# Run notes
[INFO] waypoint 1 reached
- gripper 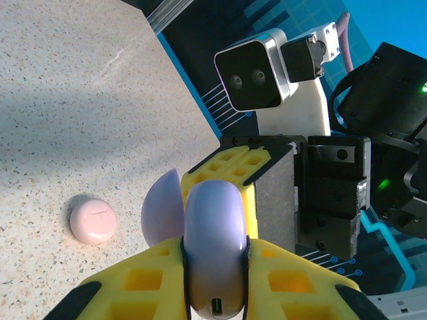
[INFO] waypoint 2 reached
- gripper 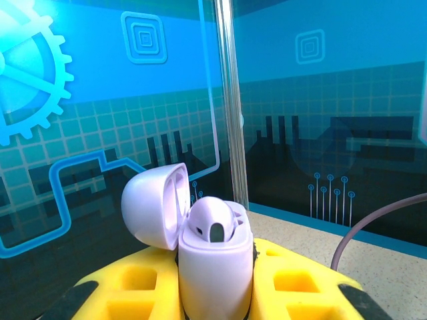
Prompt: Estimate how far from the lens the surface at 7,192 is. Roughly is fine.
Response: approximately 46 cm

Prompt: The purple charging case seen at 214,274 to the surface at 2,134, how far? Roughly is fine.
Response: approximately 55 cm

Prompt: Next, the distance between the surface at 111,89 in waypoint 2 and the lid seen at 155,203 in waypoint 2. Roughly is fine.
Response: approximately 59 cm

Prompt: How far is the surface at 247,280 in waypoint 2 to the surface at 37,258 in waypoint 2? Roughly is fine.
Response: approximately 59 cm

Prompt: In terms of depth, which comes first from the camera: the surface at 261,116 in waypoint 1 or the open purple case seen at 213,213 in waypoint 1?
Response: the open purple case seen at 213,213 in waypoint 1

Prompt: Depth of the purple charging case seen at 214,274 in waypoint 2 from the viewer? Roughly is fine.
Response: approximately 6 cm

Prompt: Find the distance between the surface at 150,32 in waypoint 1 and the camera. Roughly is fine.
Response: approximately 67 cm

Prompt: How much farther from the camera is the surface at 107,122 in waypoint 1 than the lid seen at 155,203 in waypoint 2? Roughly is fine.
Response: 31 cm

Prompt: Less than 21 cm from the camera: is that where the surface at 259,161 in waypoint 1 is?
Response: yes

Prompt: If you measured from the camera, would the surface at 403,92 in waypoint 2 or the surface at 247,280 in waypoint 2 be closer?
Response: the surface at 247,280 in waypoint 2

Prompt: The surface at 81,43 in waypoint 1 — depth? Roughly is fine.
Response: approximately 42 cm

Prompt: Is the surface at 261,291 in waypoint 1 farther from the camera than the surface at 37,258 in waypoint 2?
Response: no

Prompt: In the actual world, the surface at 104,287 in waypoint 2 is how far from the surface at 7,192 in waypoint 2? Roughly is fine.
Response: approximately 53 cm

